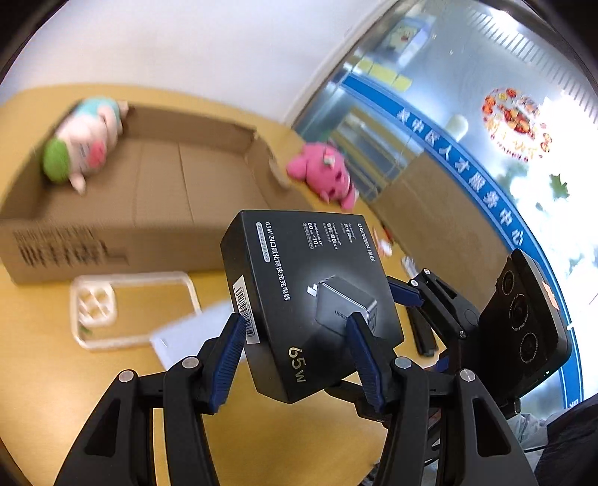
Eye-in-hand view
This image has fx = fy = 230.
the pink plush seen at (325, 175) depth value - 58.2 centimeters
depth at the black charger box seen at (306, 284) - 12.2 centimeters
greater camera distance (pixel (273, 116), the open cardboard box seen at (168, 187)) - pixel (273, 116)
foreground pick, pixel (370, 127) vs pixel (473, 215) - pixel (473, 215)
farther item, pixel (459, 362) vs pixel (430, 308) - pixel (430, 308)
the black charger box seen at (306, 284) → the pink plush seen at (325, 175) length - 52.0 centimeters
